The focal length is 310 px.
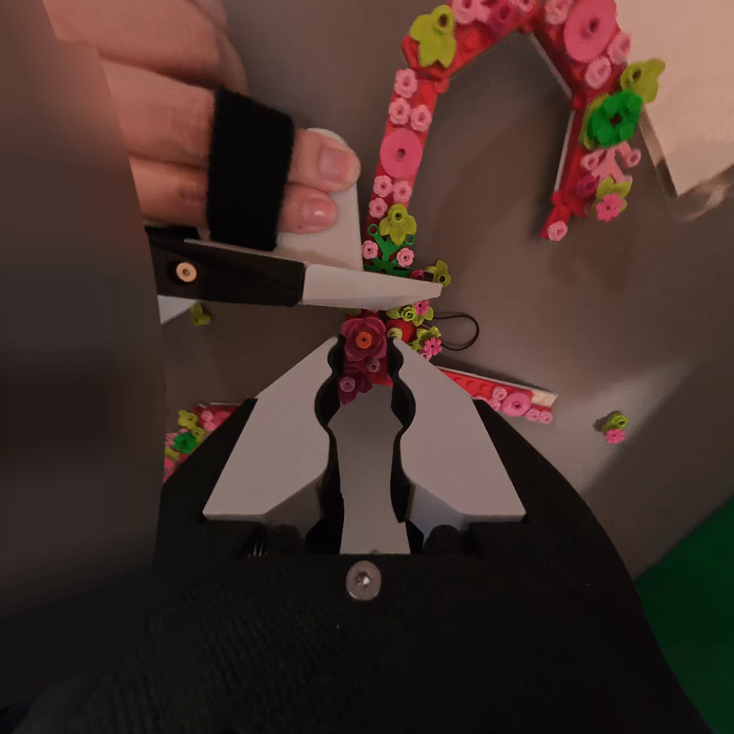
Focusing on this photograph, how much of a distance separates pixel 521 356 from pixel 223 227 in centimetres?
15.9

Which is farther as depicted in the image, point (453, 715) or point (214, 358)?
point (214, 358)

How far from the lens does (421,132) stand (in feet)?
0.376

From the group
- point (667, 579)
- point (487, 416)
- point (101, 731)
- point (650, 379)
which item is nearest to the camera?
point (101, 731)

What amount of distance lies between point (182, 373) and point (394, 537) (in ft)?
0.677

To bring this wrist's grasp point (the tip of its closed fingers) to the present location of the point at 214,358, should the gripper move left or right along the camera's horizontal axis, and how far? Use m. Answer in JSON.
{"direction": "left", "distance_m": 0.104}

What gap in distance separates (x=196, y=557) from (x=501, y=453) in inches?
2.74

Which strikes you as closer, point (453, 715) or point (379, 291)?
point (453, 715)

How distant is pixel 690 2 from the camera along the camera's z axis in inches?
4.35

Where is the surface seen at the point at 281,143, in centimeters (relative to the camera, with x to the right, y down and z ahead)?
(-2.6, -6.7, 9.3)

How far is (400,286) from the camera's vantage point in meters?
0.127

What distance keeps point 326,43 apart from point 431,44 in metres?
0.063

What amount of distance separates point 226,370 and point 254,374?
2.1 cm

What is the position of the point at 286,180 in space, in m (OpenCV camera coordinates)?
(-0.025, -0.059, 0.097)

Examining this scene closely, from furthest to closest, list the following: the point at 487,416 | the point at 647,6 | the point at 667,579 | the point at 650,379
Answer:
the point at 667,579 → the point at 650,379 → the point at 647,6 → the point at 487,416

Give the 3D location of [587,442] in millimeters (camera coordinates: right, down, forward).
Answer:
(136, 47, 189)

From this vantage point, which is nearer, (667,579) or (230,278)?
(230,278)

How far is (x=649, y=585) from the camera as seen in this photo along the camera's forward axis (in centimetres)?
21.6

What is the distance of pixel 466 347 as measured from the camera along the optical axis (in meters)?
0.177

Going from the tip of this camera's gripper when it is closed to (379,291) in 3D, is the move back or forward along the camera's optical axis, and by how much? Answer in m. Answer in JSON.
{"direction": "back", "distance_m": 0.029}

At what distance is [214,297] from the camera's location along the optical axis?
10.1 centimetres

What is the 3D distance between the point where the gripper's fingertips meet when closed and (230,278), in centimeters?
7.1

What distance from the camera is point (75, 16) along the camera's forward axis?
7.6 centimetres

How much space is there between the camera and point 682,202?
0.443 feet

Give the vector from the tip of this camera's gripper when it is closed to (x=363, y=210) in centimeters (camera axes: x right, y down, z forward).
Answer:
(-0.2, -6.7, 0.4)

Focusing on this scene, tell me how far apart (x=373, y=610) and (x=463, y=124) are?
0.579 ft

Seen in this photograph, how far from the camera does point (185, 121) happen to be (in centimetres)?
8.5
